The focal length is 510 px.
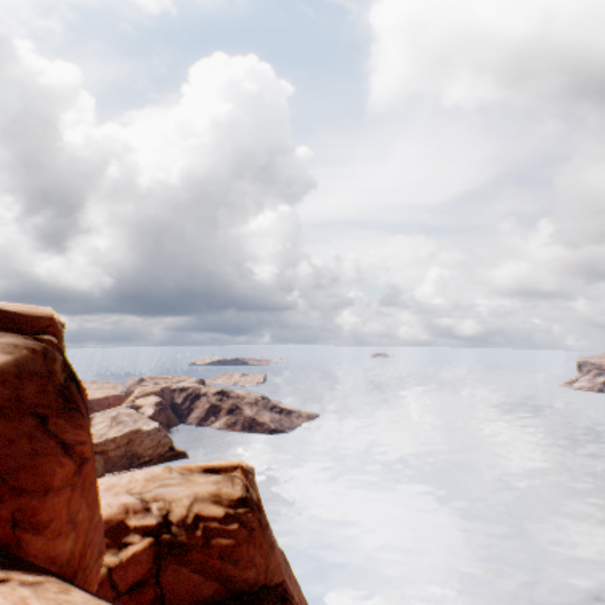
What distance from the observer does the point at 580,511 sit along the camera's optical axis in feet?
245

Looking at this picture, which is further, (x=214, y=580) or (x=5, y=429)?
(x=214, y=580)

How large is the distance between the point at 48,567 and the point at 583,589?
60.8m

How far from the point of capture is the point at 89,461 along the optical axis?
31.8ft

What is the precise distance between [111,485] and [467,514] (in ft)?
203

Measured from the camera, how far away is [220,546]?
23451 mm

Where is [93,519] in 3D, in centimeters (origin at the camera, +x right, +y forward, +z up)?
(-428, 1042, -447)

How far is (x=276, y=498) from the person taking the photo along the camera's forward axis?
7933 cm

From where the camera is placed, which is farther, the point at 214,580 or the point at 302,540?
the point at 302,540

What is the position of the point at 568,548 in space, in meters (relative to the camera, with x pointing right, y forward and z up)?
(32.68, 62.61, -30.29)

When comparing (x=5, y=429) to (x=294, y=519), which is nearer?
(x=5, y=429)

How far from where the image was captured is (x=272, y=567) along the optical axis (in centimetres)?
2553

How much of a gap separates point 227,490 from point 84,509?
18482mm

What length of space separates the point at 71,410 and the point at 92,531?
256 centimetres

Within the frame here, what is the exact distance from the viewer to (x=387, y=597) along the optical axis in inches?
2013

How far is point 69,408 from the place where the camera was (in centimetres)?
1036

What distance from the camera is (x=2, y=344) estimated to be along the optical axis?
10346 millimetres

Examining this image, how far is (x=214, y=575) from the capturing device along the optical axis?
22.8 meters

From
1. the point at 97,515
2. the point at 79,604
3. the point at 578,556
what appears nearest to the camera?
the point at 79,604

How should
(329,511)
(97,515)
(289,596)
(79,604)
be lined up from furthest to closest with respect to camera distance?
(329,511) > (289,596) > (97,515) > (79,604)

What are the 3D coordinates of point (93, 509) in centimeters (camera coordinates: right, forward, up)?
(-424, 1034, -423)

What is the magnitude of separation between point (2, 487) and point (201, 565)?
17131 mm

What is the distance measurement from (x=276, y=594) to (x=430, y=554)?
4365 centimetres
